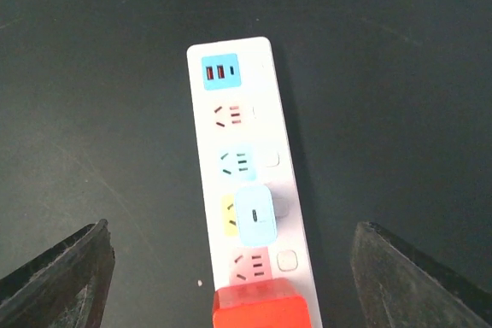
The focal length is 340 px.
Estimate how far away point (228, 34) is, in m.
0.34
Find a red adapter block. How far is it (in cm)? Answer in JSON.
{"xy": [272, 304], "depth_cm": 20.4}
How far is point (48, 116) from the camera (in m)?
0.33
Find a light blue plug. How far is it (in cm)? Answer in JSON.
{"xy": [256, 221], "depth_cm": 23.2}
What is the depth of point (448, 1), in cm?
35.2
